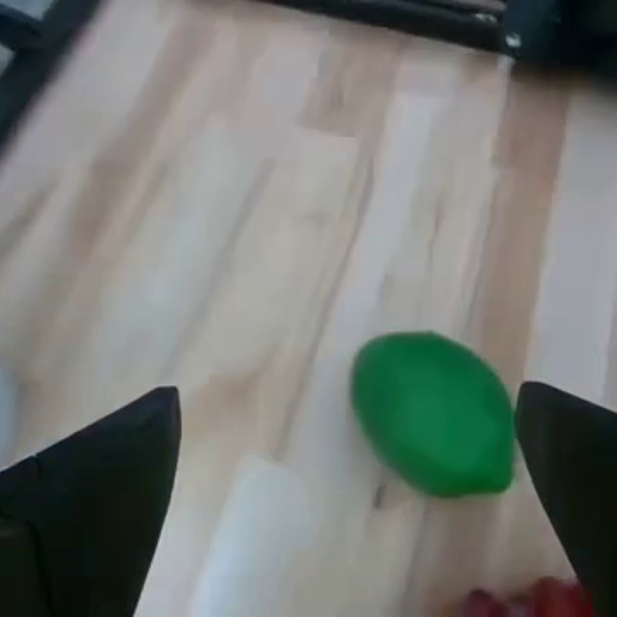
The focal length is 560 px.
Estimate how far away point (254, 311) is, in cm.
32.4
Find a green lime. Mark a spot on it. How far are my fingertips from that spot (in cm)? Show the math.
Where the fingertips would meet: pixel (347, 410), depth ≈ 11.0 cm
Green lime: pixel (432, 412), depth ≈ 23.9 cm
Ahead = object depth - fingertip depth = 23.9 - 11.0 = 12.9 cm
Right of the fingertips ≈ 4.9 cm
Down from the fingertips ≈ 2.3 cm
Straight-line distance = √(ahead² + right² + down²) = √(12.9² + 4.9² + 2.3²) = 14.0 cm
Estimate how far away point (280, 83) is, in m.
0.39
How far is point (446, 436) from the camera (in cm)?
23.5
